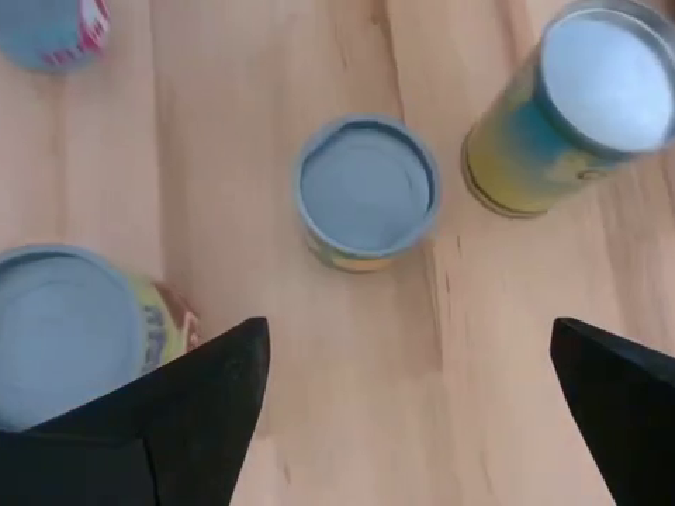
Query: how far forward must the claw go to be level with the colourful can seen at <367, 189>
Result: Around 3.9 inches forward.
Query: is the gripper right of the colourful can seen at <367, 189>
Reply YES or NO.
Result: YES
